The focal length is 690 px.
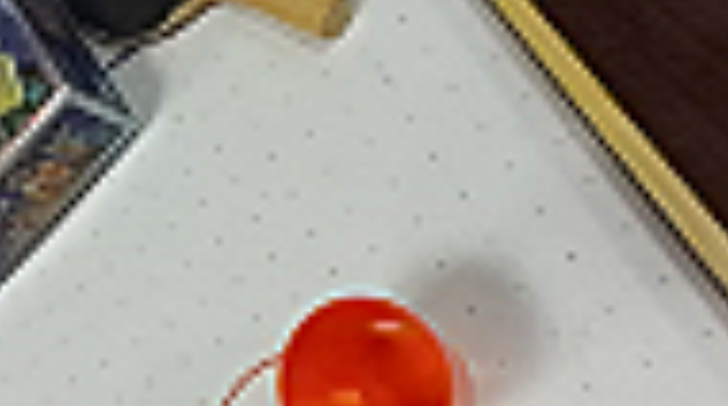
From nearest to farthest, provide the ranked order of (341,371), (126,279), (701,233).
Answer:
(701,233), (341,371), (126,279)

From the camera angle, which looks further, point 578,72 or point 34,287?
point 34,287

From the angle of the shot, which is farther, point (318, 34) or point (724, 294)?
point (318, 34)

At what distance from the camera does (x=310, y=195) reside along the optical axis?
1.258 ft

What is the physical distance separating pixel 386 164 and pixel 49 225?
0.771 feet

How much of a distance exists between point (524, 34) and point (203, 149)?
19.4cm

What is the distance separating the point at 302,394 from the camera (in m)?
0.295

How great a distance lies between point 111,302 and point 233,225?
96 mm

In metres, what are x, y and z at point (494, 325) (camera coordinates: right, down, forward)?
(0.059, 0.057, 0.337)

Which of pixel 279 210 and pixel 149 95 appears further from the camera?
pixel 149 95

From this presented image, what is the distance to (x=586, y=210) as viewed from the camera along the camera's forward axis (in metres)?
0.335

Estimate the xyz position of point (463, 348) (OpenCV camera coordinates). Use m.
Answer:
(0.046, 0.069, 0.340)

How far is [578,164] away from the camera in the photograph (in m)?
0.341

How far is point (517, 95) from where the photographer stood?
1.171 ft

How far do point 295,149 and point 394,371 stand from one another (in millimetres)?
134

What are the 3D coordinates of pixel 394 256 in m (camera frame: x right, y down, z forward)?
(0.015, 0.027, 0.360)

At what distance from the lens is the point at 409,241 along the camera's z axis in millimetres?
359

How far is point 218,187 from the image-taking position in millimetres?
405

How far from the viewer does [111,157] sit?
1.418 feet

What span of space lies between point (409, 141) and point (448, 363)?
0.140 metres

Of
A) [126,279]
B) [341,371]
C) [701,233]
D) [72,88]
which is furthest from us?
[126,279]

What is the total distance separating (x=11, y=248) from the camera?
42.9 centimetres

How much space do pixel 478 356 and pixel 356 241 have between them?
8.3 centimetres
